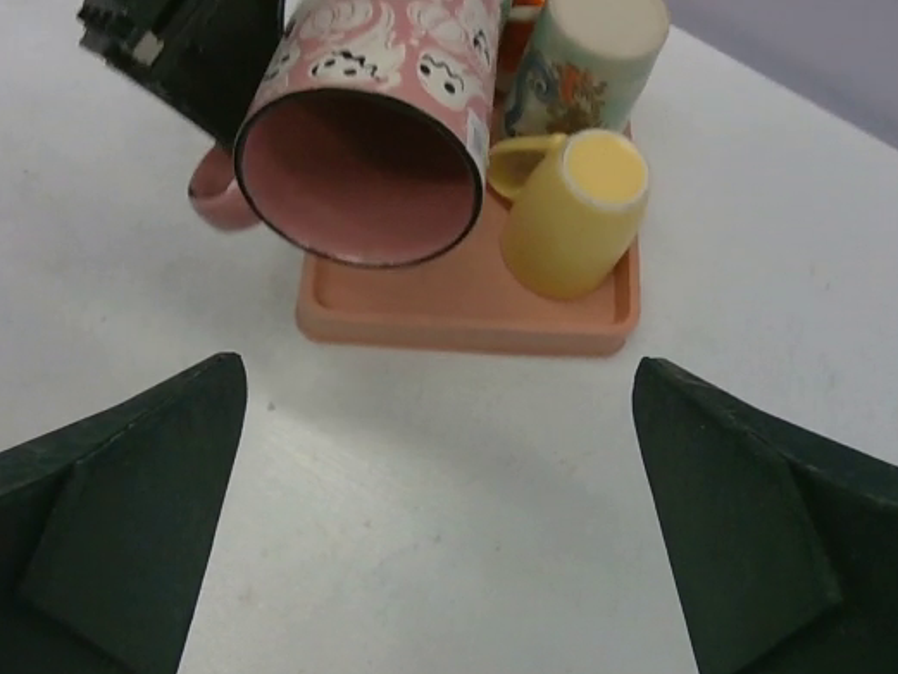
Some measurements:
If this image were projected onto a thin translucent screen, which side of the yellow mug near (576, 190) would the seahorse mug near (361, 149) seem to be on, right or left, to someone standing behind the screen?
right

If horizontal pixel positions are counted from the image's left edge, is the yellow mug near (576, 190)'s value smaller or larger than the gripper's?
larger

